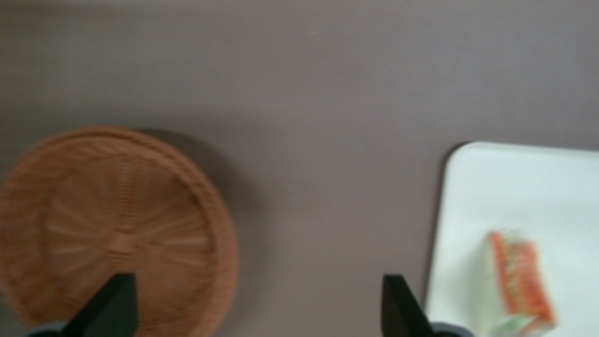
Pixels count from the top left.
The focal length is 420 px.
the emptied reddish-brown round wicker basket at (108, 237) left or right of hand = Left.
